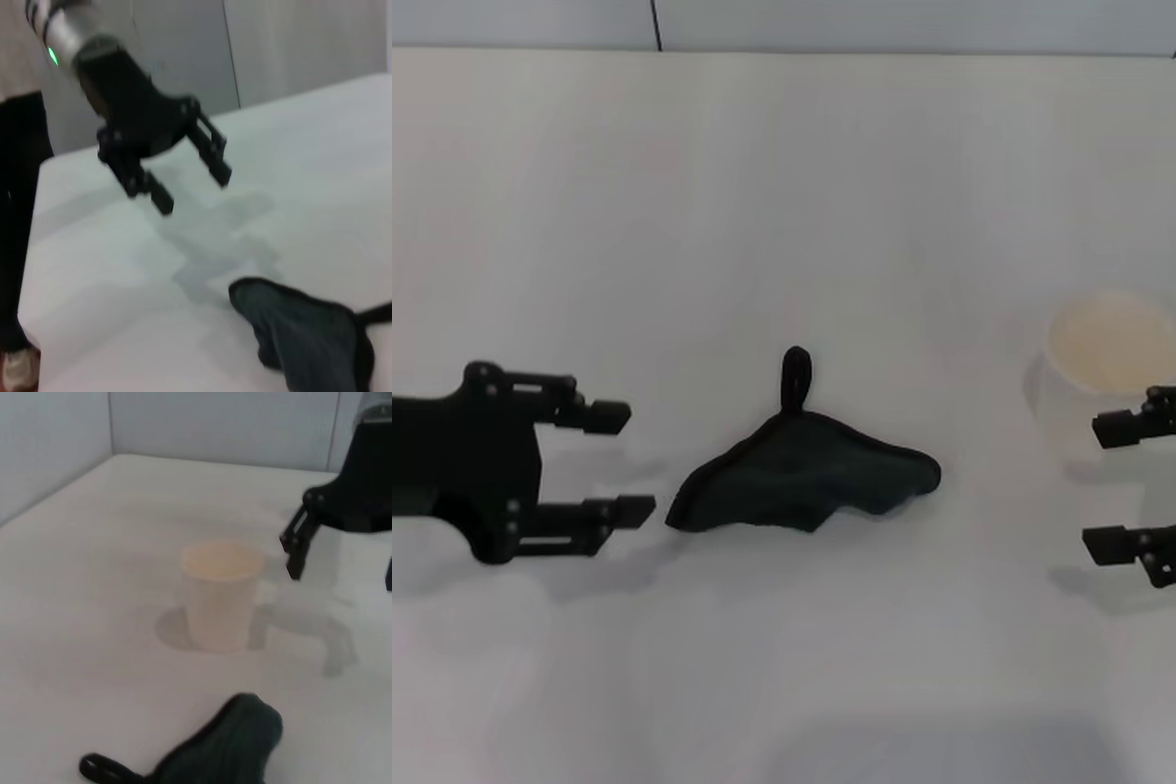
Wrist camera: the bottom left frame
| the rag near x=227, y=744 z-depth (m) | 0.32 |
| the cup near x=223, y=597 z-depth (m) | 0.40 |
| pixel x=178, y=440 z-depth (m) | 0.87 |
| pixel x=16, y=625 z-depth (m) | 0.45 |
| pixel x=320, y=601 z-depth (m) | 0.51 |
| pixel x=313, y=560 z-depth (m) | 0.58 |
